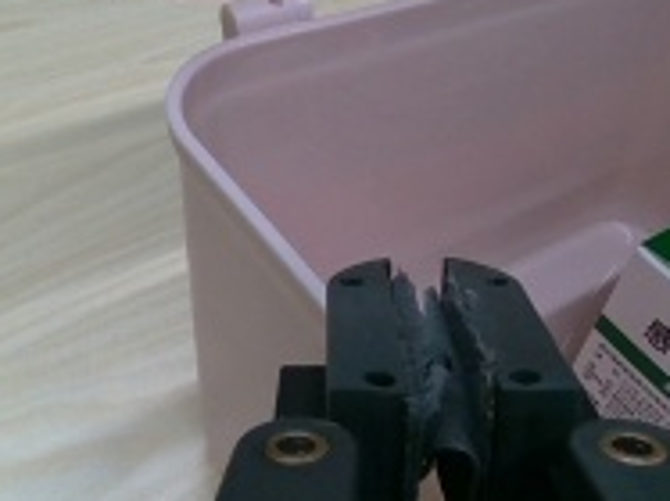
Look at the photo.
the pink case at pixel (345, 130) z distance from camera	0.20 meters.
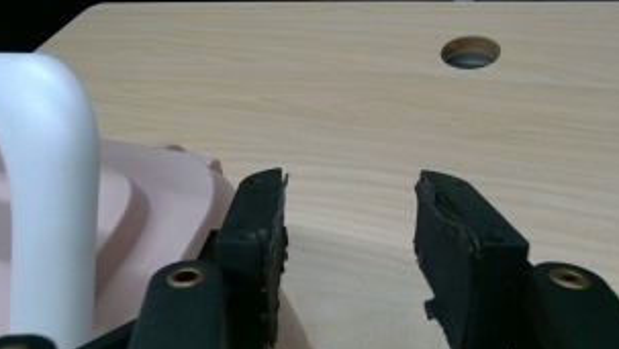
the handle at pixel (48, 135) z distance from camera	0.09 meters.
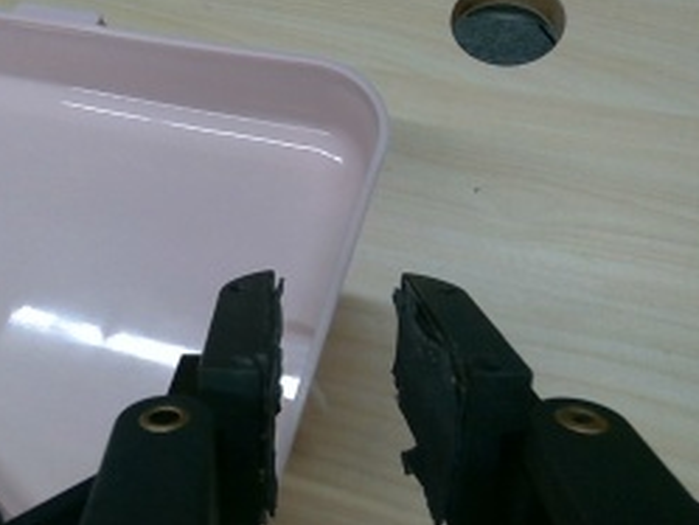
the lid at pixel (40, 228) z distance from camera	0.18 meters.
